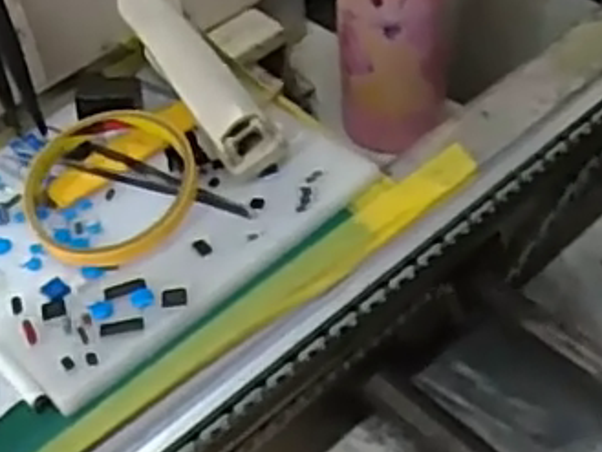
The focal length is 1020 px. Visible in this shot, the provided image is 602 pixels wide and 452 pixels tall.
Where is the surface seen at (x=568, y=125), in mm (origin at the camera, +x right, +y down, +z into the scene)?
(135, -51, 527)

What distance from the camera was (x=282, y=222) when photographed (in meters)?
0.472

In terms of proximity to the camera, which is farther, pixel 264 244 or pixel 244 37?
pixel 244 37

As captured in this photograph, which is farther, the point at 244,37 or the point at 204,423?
the point at 244,37

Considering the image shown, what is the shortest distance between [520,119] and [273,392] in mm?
190

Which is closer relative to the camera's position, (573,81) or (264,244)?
(264,244)

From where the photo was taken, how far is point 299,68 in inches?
29.11

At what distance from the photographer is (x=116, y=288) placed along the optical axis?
1.490 feet

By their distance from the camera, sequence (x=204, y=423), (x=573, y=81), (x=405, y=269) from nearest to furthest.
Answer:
(x=204, y=423) → (x=405, y=269) → (x=573, y=81)

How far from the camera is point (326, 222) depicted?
1.571 ft

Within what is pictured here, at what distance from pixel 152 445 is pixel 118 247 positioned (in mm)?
98

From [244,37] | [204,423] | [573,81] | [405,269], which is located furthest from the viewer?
[244,37]

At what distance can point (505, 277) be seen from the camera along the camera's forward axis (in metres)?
0.572

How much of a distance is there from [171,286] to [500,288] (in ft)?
0.654

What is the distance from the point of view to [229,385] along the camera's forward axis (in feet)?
1.426

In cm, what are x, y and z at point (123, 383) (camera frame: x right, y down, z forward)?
(-7.5, 6.6, 42.7)

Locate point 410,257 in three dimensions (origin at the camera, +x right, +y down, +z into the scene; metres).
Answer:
(0.050, 0.014, 0.479)

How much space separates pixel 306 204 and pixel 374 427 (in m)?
0.135

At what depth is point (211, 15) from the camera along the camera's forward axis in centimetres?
64.8

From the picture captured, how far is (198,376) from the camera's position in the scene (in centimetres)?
43.6

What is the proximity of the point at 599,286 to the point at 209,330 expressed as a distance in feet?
0.829

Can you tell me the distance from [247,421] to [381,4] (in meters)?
0.259

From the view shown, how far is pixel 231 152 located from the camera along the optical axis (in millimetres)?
480
